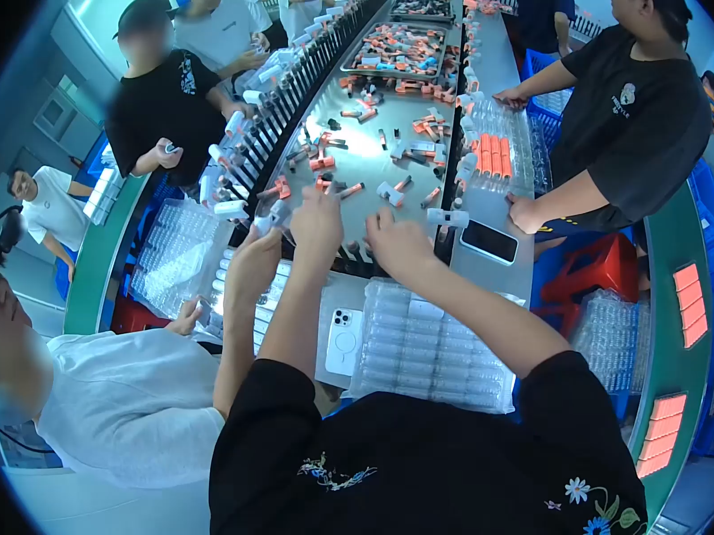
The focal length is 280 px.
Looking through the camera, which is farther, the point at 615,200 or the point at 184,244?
the point at 184,244

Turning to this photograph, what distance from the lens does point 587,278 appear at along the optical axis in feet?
3.159

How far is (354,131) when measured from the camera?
2.818 ft

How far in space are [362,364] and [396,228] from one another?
0.343 metres

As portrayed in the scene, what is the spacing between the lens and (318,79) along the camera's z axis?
0.974 metres

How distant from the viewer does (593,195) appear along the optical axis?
0.416 meters

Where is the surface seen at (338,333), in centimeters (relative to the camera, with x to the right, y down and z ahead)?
(-4.5, 16.0, 65.7)

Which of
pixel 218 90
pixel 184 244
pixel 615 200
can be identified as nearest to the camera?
pixel 615 200

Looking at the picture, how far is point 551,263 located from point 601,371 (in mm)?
963

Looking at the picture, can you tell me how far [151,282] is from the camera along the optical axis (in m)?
0.681

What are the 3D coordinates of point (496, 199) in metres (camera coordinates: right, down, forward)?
(0.400, -0.200, 0.703)

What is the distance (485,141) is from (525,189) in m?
0.197

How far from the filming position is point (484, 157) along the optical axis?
71.7cm

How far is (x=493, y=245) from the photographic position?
1162 mm

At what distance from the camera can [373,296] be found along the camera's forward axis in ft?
2.080

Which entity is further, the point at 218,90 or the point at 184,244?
the point at 218,90

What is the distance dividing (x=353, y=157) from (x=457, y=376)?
27.35 inches

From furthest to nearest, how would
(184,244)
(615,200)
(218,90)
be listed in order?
(218,90)
(184,244)
(615,200)

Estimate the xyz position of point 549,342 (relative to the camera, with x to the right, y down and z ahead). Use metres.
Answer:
(0.240, 0.094, 0.273)

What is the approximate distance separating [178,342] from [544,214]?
3.037ft

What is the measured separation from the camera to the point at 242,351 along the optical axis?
0.391 m

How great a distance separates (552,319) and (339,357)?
3.723 ft
